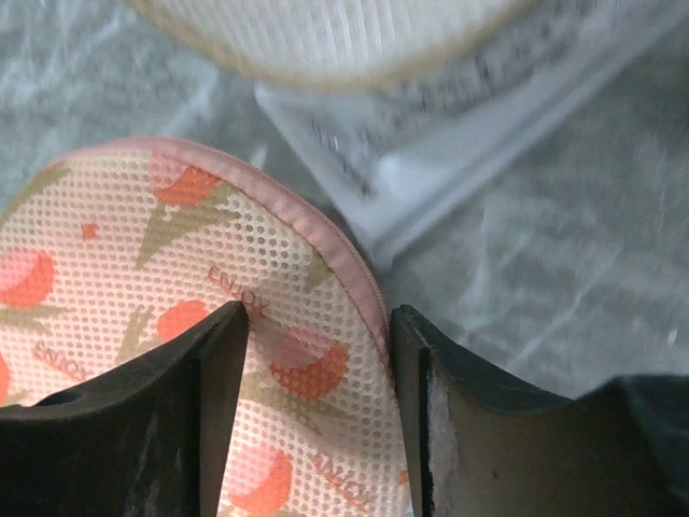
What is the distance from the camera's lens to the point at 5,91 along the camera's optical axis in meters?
0.221

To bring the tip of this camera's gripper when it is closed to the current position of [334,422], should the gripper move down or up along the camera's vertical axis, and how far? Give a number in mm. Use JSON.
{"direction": "down", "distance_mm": 31}

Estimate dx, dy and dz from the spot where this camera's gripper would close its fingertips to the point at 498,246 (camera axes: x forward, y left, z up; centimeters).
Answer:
(0.2, -5.8, 2.2)

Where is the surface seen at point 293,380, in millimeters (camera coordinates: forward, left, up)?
(139, 15, -36)

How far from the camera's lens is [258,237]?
0.445 feet

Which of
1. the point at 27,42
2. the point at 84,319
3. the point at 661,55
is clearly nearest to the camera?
the point at 661,55

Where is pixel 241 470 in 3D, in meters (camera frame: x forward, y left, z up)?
(0.145, 0.032, -0.066)

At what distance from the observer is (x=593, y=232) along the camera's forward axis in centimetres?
14.2

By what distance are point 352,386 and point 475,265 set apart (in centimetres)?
5.7

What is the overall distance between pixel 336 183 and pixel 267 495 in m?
0.104

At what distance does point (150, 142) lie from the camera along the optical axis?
0.460 feet

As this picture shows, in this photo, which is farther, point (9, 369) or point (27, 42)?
point (27, 42)

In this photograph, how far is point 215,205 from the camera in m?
0.136

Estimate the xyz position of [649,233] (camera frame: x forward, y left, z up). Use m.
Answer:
(0.137, -0.089, 0.007)

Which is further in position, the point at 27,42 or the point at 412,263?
the point at 27,42

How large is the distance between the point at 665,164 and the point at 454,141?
60 millimetres

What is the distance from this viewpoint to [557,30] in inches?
5.39

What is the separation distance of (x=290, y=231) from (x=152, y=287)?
0.050m

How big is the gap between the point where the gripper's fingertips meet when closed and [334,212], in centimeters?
4.0

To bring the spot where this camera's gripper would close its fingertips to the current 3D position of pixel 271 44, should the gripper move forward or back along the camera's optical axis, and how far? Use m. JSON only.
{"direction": "back", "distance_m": 0.029}

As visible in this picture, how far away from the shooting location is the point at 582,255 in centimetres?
14.3

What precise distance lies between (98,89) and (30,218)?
79mm

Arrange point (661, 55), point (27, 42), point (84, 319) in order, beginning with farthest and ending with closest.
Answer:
point (27, 42) → point (84, 319) → point (661, 55)

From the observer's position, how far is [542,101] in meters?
0.141

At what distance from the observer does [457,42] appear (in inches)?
4.02

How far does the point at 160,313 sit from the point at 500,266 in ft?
0.361

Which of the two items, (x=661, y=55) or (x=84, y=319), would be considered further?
(x=84, y=319)
